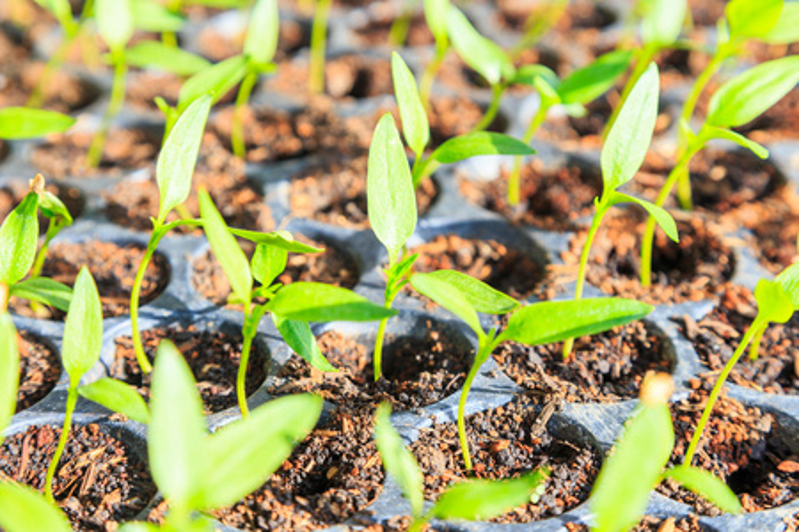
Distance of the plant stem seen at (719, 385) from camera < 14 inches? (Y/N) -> Y
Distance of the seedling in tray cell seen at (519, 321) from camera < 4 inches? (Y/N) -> N
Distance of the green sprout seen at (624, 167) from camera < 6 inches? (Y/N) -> N
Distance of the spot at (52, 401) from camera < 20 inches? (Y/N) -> Y
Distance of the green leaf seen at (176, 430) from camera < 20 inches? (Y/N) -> Y
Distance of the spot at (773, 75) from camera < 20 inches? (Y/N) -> Y
